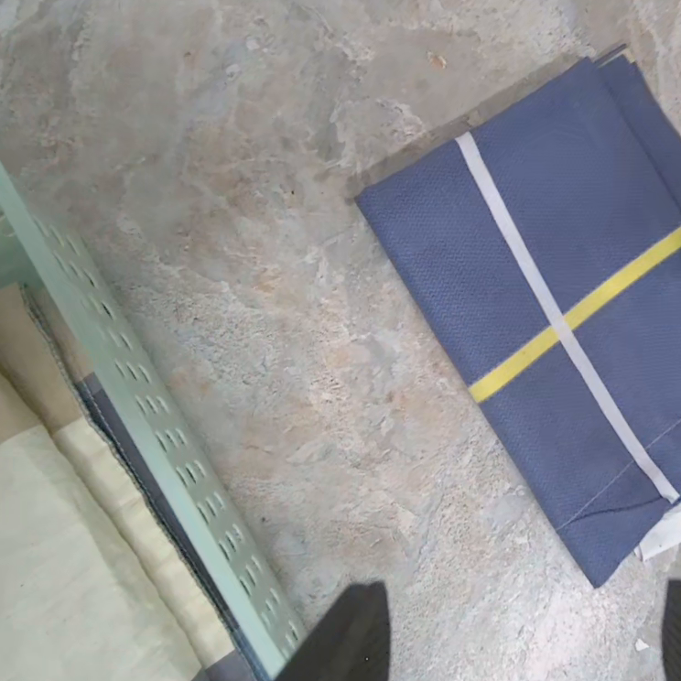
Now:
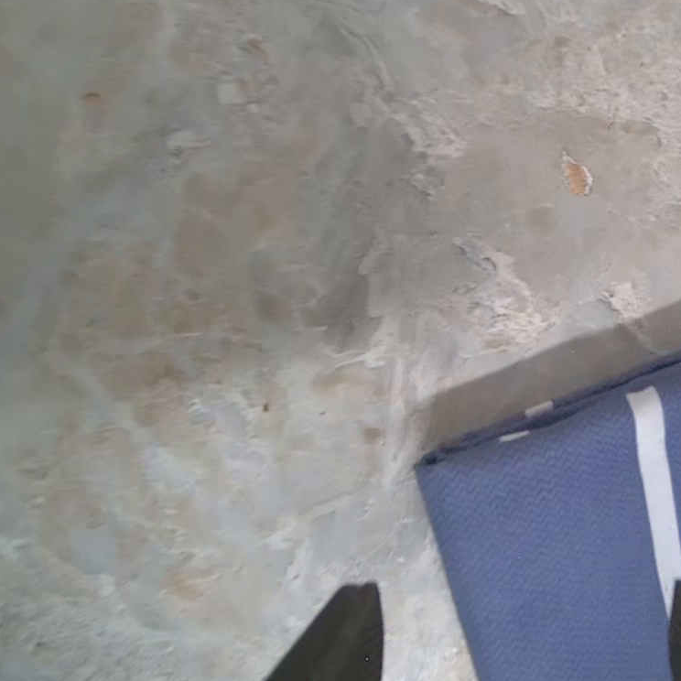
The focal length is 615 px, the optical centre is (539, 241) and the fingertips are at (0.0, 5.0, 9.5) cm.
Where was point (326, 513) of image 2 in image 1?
[332, 243]
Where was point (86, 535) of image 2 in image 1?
[211, 262]
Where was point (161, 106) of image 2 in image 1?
[220, 55]
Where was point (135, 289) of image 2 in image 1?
[220, 141]
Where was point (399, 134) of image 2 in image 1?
[339, 52]
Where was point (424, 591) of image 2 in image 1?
[391, 280]
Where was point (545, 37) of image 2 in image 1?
out of view
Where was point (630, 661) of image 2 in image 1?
[493, 272]
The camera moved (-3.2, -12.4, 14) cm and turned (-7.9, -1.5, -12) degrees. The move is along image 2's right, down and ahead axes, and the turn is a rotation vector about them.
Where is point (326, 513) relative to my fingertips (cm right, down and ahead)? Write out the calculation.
In image 1: (332, 243)
Lens distortion: small
With the camera's turn undone = (332, 243) rotated by (7.9, 1.5, 12) degrees = (360, 117)
Parallax in y = 117 − 513 = -396 px
Pixels from centre = 117 − 241 = -124 px
Depth = (focal length × move down − pixels from centre × move ahead) / parallax = (615 × (-12.4) − (-124) × 14) / (-396) = (-7626 − (-1736)) / (-396) = -5890 / (-396) = 14.9 cm
Right of the camera ≈ -5.2 cm
Down from the camera ≈ 6.1 cm
From the fingertips = (right, down, depth) − fingertips = (-5.2, 6.1, 14.9) − (0.0, 5.0, 9.5) = (-5.2, 1.1, 5.4) cm
Is that point where the fingertips would close? no
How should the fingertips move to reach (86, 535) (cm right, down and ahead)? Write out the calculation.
In image 1: (211, 262)
Lens distortion: small
With the camera's turn undone = (211, 262) rotated by (7.9, 1.5, 12) degrees = (239, 111)
Parallax in y = 111 − 535 = -424 px
Pixels from centre = 111 − 241 = -130 px
Depth = (focal length × move down − pixels from centre × move ahead) / parallax = (615 × (-12.4) − (-130) × 14) / (-424) = (-7626 − (-1820)) / (-424) = -5806 / (-424) = 13.7 cm
Right of the camera ≈ -10.1 cm
Down from the camera ≈ 6.1 cm
From the fingertips = (right, down, depth) − fingertips = (-10.1, 6.1, 13.7) − (0.0, 5.0, 9.5) = (-10.1, 1.1, 4.2) cm
Is that point where the fingertips would close? no
